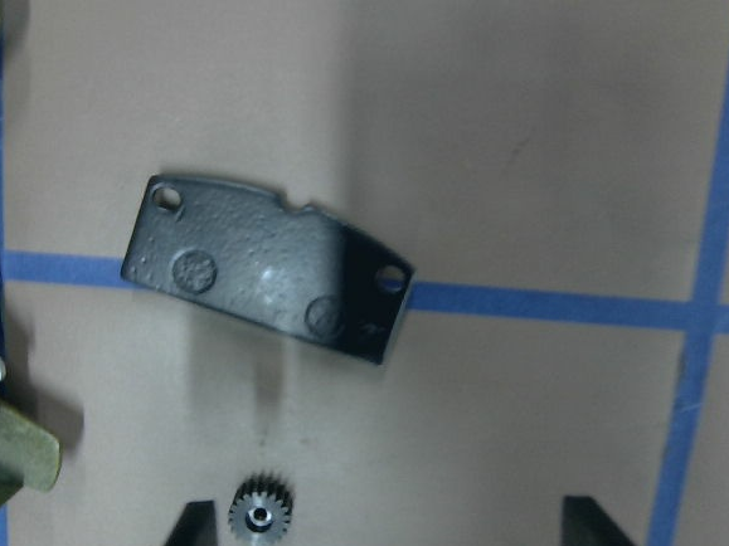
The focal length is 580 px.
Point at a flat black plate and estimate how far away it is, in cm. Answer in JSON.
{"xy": [268, 267], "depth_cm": 18.7}
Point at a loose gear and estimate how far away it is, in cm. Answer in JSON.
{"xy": [263, 511], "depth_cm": 21.1}
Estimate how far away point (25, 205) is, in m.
0.192
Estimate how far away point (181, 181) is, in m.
0.181
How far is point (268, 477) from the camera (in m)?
0.210
